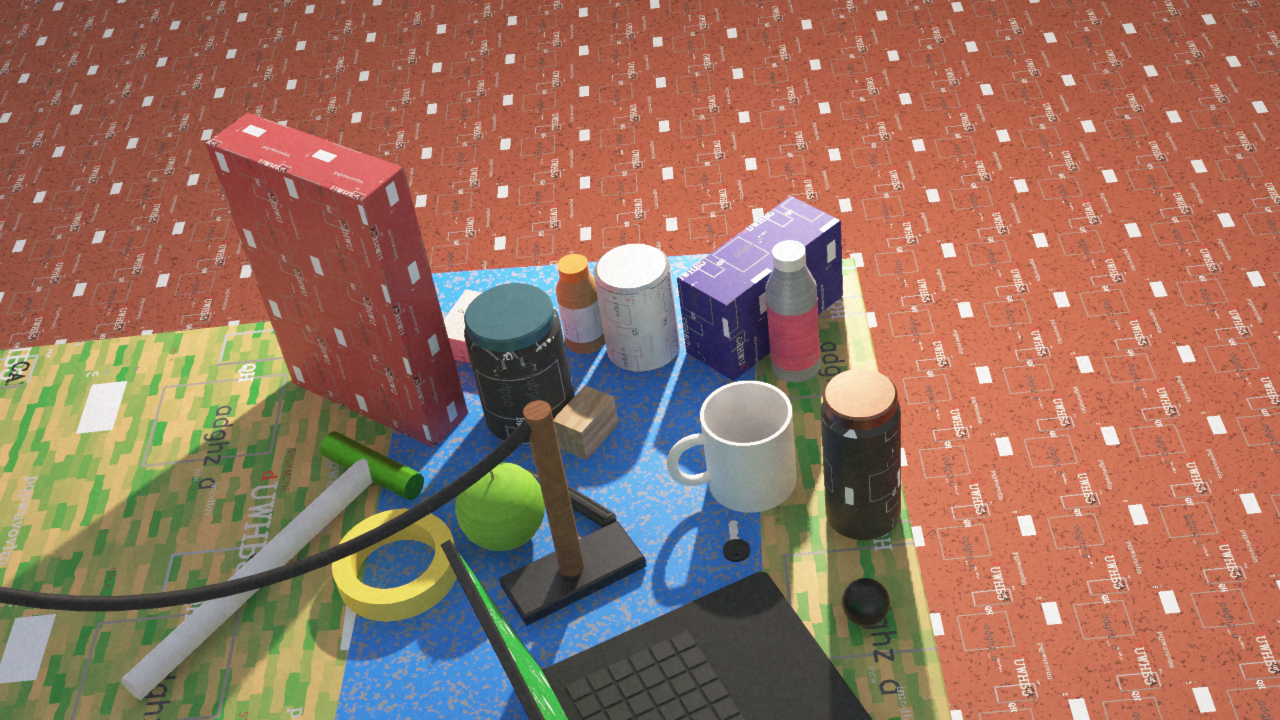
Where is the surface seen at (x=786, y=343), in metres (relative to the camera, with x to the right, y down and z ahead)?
(0.139, -0.016, 1.484)

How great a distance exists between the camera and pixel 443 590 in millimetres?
1365

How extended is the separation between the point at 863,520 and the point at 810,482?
0.093 metres

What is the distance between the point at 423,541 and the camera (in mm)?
1417

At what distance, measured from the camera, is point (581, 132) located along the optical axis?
3.135 meters

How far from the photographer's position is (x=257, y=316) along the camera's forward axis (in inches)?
111.12

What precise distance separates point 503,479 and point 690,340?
0.276 m

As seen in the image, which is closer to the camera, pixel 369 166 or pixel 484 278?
pixel 369 166

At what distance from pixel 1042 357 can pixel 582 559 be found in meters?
1.371

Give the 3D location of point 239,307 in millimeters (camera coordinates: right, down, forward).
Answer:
(-729, -96, 2848)

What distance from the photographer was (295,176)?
1.343 meters

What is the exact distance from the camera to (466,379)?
5.161 ft

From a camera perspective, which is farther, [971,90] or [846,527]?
[971,90]

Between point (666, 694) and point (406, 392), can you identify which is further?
point (406, 392)

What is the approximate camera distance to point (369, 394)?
1.514 meters

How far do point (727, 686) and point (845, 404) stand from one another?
0.246 meters

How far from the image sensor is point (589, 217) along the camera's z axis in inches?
115.20
